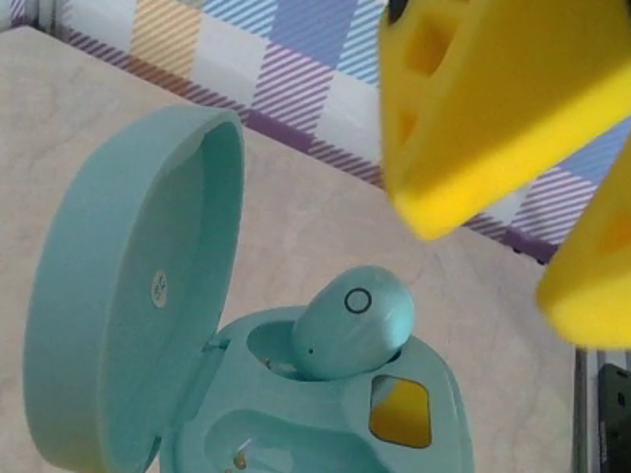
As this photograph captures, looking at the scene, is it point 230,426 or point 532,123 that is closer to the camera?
point 230,426

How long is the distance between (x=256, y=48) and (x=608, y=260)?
75.1 cm

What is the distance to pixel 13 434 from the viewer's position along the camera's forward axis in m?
0.358

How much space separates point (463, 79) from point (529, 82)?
1.5cm

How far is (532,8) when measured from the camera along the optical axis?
0.341ft

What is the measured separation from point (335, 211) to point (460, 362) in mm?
210

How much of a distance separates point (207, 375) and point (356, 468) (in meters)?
0.025

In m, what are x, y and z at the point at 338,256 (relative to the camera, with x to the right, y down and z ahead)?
(0.021, 0.020, 0.593)

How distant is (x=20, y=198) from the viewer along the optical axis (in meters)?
0.526

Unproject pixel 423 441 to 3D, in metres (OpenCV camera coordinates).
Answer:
(0.014, 0.027, 0.083)

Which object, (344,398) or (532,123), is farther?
(532,123)

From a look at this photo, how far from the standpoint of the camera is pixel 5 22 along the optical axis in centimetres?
79.6

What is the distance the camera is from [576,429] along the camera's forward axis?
19.95 inches

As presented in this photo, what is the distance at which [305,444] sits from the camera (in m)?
0.082

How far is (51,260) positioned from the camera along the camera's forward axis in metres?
0.068

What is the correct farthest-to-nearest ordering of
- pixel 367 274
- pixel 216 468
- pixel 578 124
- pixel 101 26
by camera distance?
pixel 101 26 → pixel 578 124 → pixel 367 274 → pixel 216 468

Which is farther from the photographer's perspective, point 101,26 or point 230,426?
point 101,26

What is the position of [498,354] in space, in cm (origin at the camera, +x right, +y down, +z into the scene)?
(15.8, 10.3, 55.0)

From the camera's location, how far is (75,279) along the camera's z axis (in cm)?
6.7

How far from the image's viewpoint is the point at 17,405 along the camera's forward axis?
374 mm

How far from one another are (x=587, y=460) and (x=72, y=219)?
1.623 feet

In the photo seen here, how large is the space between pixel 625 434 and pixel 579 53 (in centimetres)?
45.7

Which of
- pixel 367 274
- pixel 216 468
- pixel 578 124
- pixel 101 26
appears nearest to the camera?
pixel 216 468
